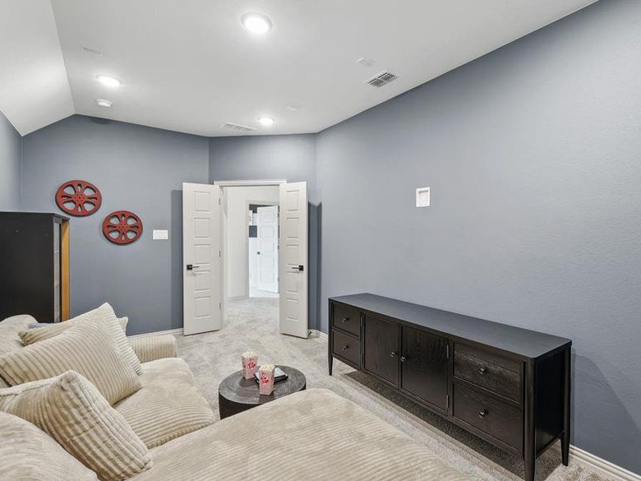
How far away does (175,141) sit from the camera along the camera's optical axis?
481 cm

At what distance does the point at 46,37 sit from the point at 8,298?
72.7 inches

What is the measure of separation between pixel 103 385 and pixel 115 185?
346 centimetres

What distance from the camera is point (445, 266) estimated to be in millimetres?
2874

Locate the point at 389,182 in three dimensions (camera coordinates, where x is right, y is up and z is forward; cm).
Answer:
(73, 59, 348)

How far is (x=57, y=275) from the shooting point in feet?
9.90

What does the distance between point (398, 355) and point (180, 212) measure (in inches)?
143

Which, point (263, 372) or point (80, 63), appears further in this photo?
point (80, 63)

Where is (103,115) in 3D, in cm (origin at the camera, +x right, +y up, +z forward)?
(-258, 149, 424)

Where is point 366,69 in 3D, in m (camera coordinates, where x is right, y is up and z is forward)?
(0.40, 1.45, 2.87)

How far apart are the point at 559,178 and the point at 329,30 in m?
1.82

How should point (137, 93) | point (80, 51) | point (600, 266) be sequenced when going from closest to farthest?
point (600, 266) → point (80, 51) → point (137, 93)

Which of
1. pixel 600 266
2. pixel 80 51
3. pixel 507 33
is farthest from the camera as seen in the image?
pixel 80 51

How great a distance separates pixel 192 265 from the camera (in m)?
4.75

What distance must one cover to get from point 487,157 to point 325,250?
245cm

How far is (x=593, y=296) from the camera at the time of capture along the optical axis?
1.94 m

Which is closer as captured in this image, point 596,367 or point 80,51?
point 596,367

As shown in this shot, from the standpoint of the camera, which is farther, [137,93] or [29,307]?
[137,93]

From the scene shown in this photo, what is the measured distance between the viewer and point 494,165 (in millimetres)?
2496

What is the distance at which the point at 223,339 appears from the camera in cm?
452

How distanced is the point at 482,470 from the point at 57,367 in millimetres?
2234

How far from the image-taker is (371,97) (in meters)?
3.45

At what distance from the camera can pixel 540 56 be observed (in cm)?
221
